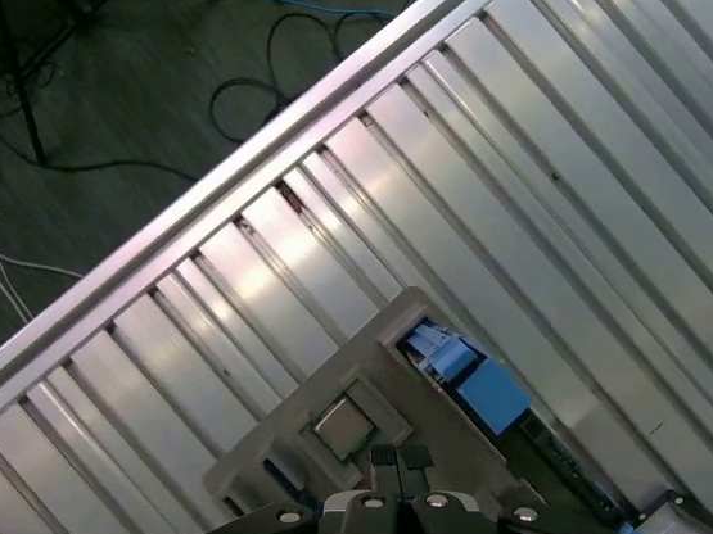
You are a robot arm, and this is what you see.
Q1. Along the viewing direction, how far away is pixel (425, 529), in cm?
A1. 10.2

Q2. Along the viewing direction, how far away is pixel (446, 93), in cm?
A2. 38.3

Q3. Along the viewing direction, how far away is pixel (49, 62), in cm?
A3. 121.4

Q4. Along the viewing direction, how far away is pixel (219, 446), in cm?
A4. 36.6

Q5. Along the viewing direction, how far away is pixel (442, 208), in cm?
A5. 37.9

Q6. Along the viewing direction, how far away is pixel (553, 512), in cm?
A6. 10.8

